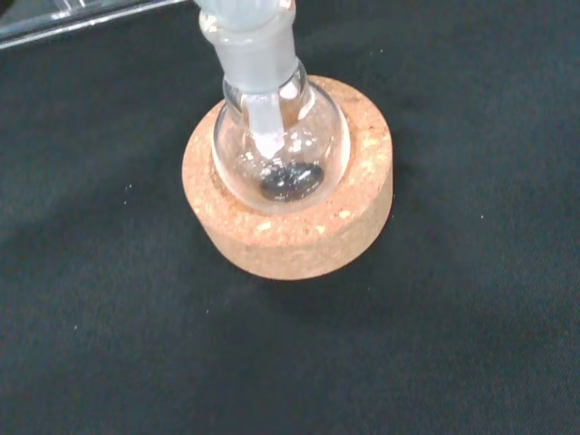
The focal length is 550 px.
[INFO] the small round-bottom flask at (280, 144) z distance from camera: 0.181 m
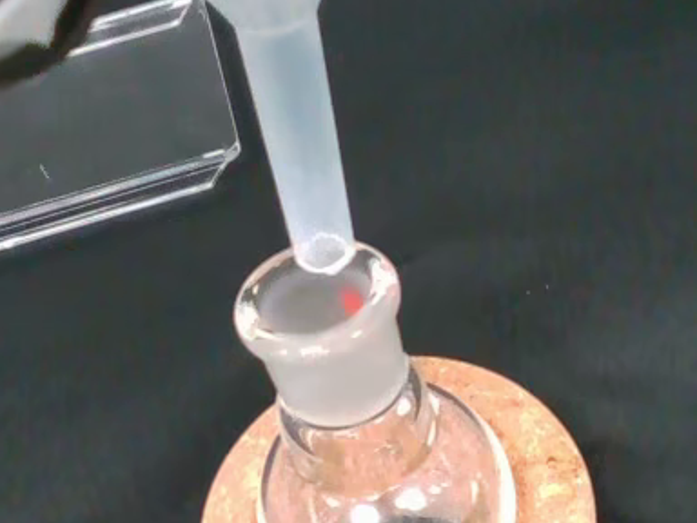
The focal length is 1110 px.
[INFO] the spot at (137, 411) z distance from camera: 0.283 m
